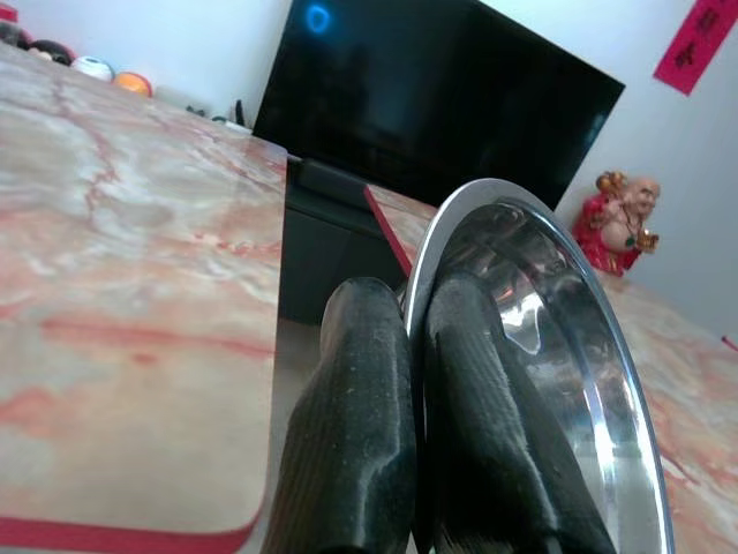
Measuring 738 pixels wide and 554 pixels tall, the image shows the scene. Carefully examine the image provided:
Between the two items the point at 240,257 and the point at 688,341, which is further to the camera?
the point at 688,341

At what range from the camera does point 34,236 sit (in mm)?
332

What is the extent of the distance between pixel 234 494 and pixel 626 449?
16.9 cm

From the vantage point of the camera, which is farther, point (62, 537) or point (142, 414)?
point (142, 414)

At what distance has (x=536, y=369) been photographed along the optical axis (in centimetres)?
17.8

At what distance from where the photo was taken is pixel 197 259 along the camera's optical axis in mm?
393

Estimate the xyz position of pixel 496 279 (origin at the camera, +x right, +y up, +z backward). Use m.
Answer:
(0.045, -0.002, -0.169)

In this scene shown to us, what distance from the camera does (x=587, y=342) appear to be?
0.181 m

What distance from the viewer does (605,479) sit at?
0.172 m

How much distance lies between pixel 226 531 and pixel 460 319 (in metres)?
0.176

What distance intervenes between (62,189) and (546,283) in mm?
423

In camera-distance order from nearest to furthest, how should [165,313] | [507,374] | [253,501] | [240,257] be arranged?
[507,374]
[253,501]
[165,313]
[240,257]

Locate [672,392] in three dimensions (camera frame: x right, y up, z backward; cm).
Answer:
(38.9, -15.5, -59.8)

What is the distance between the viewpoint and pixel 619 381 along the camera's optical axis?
0.585 feet

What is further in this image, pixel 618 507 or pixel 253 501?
pixel 253 501

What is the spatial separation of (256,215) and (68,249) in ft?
0.750

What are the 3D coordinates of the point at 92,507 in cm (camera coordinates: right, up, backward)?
(-11.3, -9.4, -18.5)

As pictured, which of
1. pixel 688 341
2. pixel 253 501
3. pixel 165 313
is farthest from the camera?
pixel 688 341

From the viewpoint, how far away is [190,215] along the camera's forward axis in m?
0.465

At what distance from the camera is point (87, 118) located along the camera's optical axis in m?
0.618

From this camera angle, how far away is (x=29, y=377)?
225 millimetres

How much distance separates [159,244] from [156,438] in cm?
21.0
